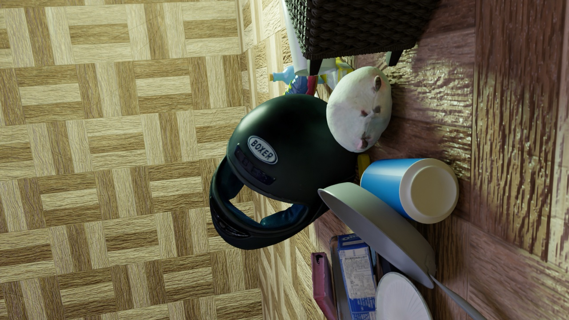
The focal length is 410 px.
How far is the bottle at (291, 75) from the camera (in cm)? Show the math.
Edge pixels: (269, 79), (321, 77)
Real size ~ 12.3 cm
Size in the image = sqrt((321 - 269)**2 + (79 - 77)**2) = 52 px
Depth = focal length * real size / size in the image = 410 * 12.3 / 52 = 97.0 cm
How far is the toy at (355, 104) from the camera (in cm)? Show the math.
Edge pixels: (360, 67), (360, 152)
Real size ~ 14.1 cm
Size in the image = 152 - 67 = 85 px
Depth = focal length * real size / size in the image = 410 * 14.1 / 85 = 68.0 cm
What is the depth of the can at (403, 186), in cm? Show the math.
Edge pixels: (360, 185), (459, 186)
Real size ~ 13.3 cm
Size in the image = sqrt((459 - 360)**2 + (186 - 185)**2) = 99 px
Depth = focal length * real size / size in the image = 410 * 13.3 / 99 = 55.1 cm
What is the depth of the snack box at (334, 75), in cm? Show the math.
Edge pixels: (346, 62), (326, 83)
Real size ~ 6.1 cm
Size in the image = sqrt((346 - 326)**2 + (83 - 62)**2) = 29 px
Depth = focal length * real size / size in the image = 410 * 6.1 / 29 = 86.2 cm
